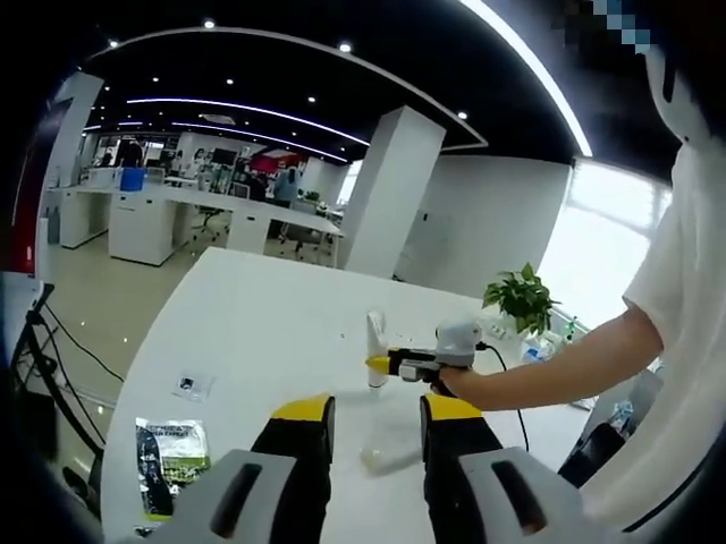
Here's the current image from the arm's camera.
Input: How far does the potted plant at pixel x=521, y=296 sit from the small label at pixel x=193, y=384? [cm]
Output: approximately 116.9 cm
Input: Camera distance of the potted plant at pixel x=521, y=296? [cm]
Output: approximately 93.7 cm
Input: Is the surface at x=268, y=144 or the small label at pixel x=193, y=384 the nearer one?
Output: the small label at pixel x=193, y=384
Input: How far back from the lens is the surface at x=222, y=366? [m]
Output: approximately 0.365 m
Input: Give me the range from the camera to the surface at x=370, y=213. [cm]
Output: approximately 276.6 cm
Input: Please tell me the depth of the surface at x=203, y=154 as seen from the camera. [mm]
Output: approximately 3756 mm
